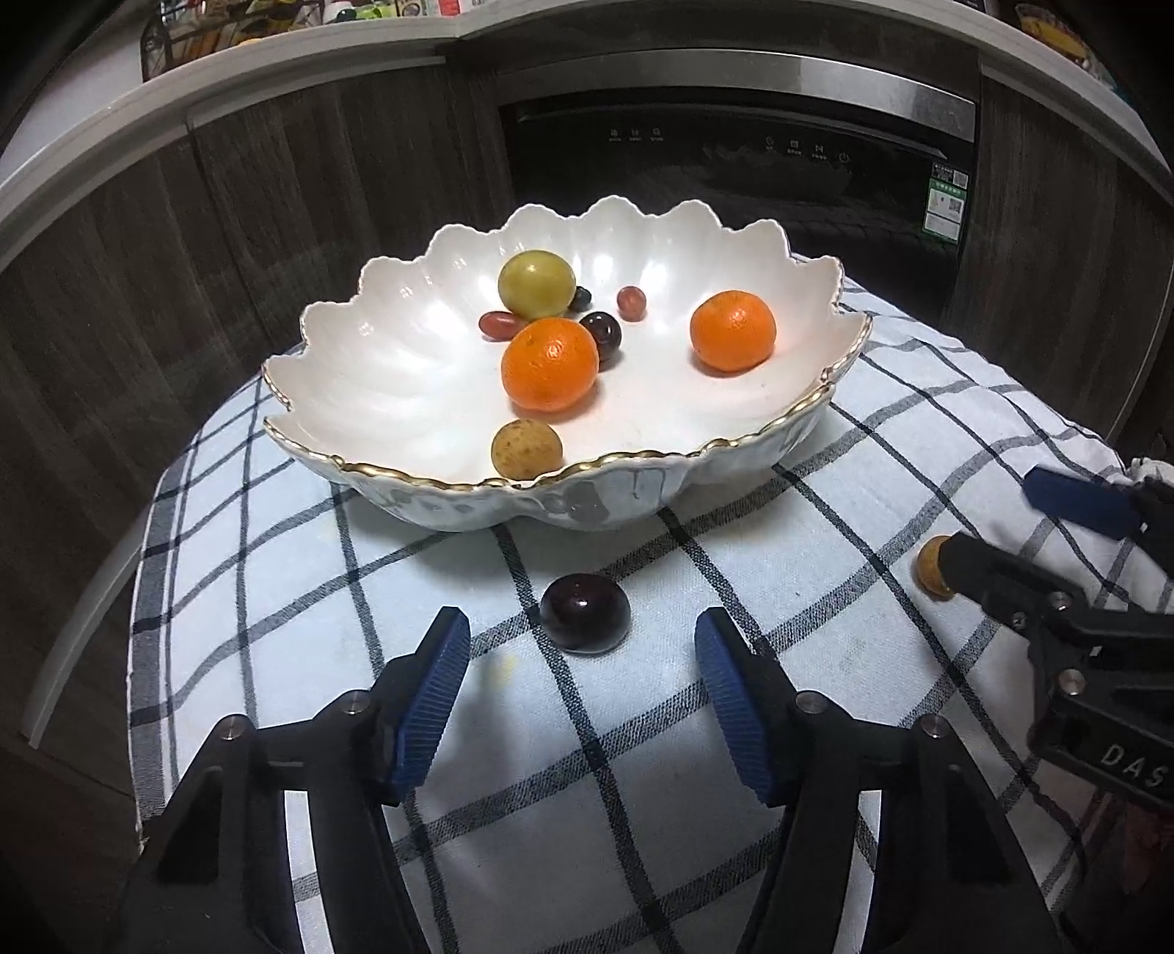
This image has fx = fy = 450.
1. Please say whether the dark cherry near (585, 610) is too wide for gripper fingers that open to 0.51 inches.
Yep.
2. does moving the checked cloth near (585, 813) to the green round fruit near (536, 282) mean bringing it closer to the camera or farther from the camera?
Farther.
3. To place the white scalloped bowl near (393, 398) at the checked cloth near (585, 813), would a person move it down or up in the picture?
Down.
4. From the dark cherry near (585, 610), in which camera directions and by how much does the green round fruit near (536, 282) lie? Left/right, up/down, forward/back please.
Left: 1.1 inches, up: 6.4 inches, forward: 4.5 inches.
5. The white scalloped bowl near (393, 398): which way does the dark cherry have to move to get there, right or left?
Left.
6. If the robot picked up the white scalloped bowl near (393, 398) and carried it to the checked cloth near (585, 813), would that object end up farther from the camera or closer to it than where it started?
Closer.
7. relative to the checked cloth near (585, 813), is the white scalloped bowl near (393, 398) left or right in the picture?
Left.
